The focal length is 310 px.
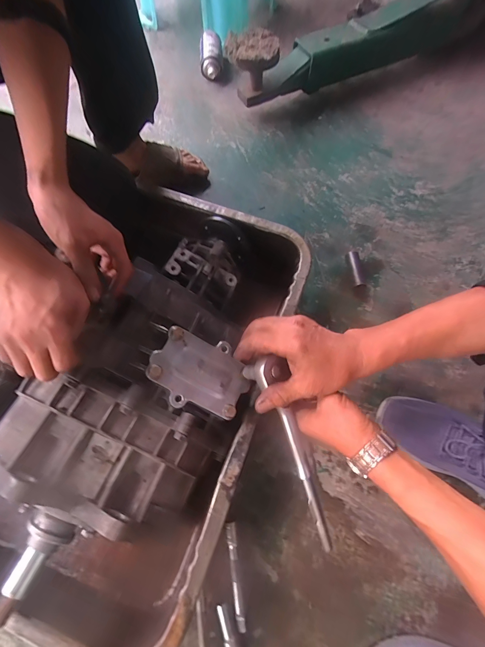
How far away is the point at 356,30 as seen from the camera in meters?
0.756

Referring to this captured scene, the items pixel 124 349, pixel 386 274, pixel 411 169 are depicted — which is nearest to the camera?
pixel 124 349

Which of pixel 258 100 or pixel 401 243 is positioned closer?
pixel 401 243

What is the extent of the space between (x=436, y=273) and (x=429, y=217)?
158 millimetres

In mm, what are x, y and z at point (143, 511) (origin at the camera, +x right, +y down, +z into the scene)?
(-108, 205, 340)

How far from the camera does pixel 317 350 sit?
32.3 centimetres

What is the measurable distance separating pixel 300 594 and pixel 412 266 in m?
0.613

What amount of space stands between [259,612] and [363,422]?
0.323 metres

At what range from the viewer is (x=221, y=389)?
393mm

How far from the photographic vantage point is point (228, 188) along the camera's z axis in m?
0.698

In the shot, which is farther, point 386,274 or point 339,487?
point 386,274

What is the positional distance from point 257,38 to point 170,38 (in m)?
0.449

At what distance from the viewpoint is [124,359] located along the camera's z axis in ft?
1.226

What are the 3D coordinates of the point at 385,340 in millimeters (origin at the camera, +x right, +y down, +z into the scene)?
(155, 19, 336)

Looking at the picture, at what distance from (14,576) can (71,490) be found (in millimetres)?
117

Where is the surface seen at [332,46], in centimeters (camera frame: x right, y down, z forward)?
(21.0, -64.7, 72.6)

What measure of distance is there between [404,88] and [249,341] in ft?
3.665

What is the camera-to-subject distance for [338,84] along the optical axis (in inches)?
35.08

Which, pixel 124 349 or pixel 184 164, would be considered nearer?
pixel 124 349

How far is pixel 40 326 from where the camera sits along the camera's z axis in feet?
0.890

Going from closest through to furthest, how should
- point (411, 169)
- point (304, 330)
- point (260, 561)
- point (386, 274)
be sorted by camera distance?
point (304, 330)
point (260, 561)
point (386, 274)
point (411, 169)

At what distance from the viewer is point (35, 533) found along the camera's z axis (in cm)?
33.7

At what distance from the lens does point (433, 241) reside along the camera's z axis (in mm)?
688
